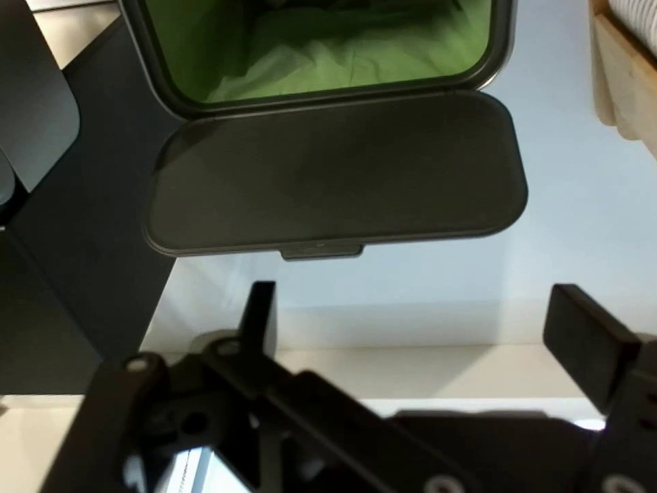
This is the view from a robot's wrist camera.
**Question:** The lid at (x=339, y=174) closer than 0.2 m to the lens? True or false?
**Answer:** false

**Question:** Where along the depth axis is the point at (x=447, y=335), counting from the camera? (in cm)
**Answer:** about 86.6 cm

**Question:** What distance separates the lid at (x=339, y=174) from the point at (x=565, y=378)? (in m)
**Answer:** about 0.687 m

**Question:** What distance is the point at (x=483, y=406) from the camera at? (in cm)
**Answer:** about 81.7 cm

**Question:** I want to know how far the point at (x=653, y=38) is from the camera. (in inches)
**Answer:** about 15.3 in

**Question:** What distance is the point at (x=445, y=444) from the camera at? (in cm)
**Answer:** about 8.8 cm

